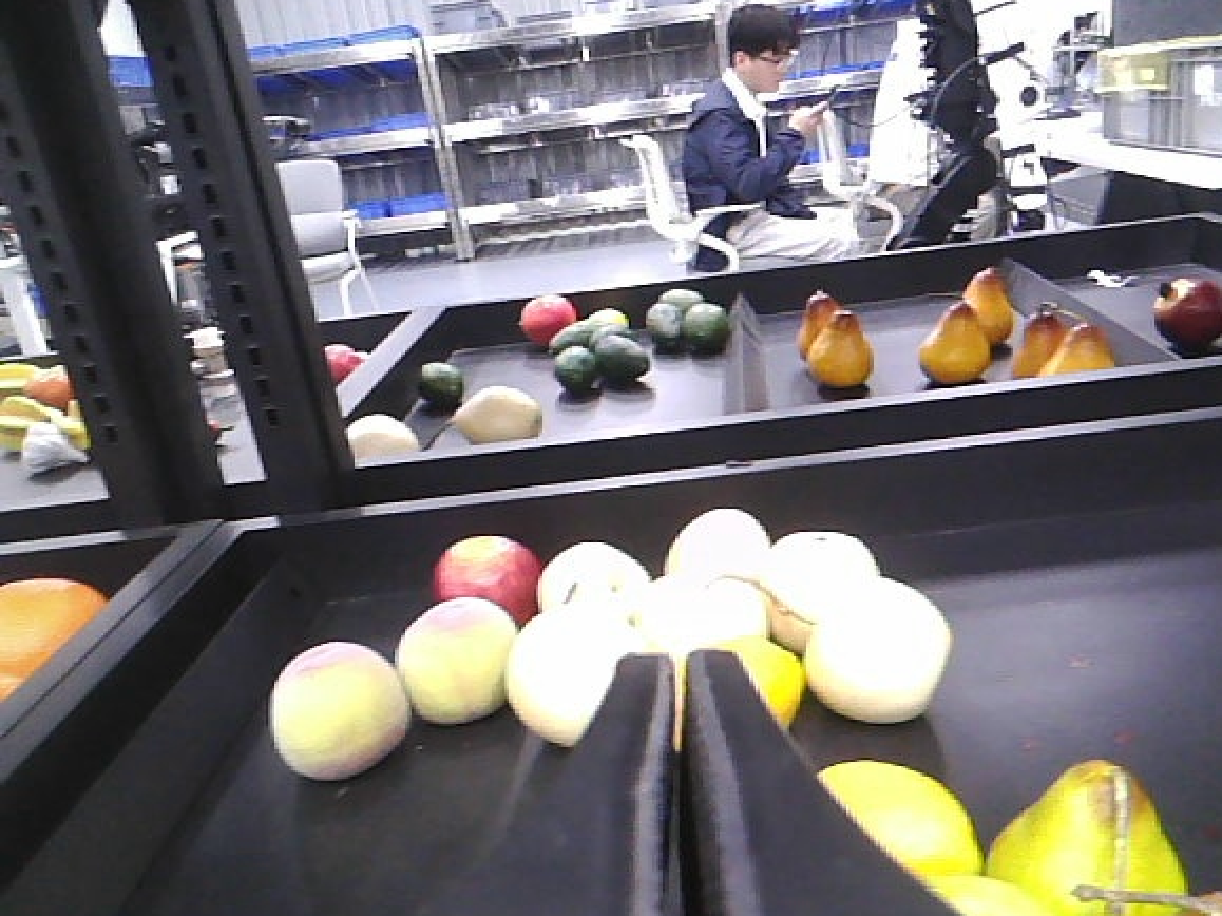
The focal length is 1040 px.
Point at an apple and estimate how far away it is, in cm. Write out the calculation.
Position in the image: (1193, 311)
Edge pixels: (1163, 283), (1217, 337)
Apparent span = sqrt((1217 - 1163)^2 + (337 - 283)^2) = 76 px
Actual span: about 8.1 cm
Depth = focal length * actual span / apparent span = 1040 * 8.1 / 76 = 110.8 cm
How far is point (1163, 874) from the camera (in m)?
0.406
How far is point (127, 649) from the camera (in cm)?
66.0
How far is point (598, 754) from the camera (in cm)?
9.2
